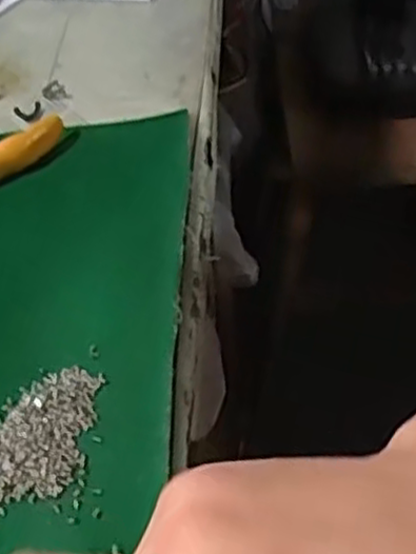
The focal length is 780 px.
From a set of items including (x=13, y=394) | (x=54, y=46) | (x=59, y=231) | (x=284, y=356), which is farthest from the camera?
(x=284, y=356)

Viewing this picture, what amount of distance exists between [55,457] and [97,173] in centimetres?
16.3

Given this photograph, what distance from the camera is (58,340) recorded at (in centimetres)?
33.5

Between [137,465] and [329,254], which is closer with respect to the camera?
[137,465]

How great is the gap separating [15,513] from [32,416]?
37 mm

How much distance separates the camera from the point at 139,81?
18.32 inches

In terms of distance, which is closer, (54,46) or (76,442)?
(76,442)

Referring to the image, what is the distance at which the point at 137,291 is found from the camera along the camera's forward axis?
0.34 metres

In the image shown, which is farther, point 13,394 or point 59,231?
point 59,231

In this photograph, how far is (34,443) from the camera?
0.982 feet

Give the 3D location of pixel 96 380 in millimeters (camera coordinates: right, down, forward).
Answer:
(-45, 42, 317)

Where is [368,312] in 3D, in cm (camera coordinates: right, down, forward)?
(24.5, 5.4, 117.0)

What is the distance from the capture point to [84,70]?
1.556 ft

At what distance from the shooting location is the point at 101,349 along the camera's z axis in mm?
327

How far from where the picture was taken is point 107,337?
330 millimetres

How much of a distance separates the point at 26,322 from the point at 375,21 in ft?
2.64

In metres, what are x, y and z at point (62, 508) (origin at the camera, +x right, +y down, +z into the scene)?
(-0.052, 0.084, 0.285)

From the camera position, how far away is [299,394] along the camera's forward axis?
1.27 metres

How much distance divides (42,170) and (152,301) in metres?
0.12

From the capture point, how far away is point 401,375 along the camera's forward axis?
1.24 m

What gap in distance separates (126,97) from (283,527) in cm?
33.8

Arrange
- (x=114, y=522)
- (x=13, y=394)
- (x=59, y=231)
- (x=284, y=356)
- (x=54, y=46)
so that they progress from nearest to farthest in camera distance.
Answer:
(x=114, y=522)
(x=13, y=394)
(x=59, y=231)
(x=54, y=46)
(x=284, y=356)

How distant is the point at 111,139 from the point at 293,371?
0.87m
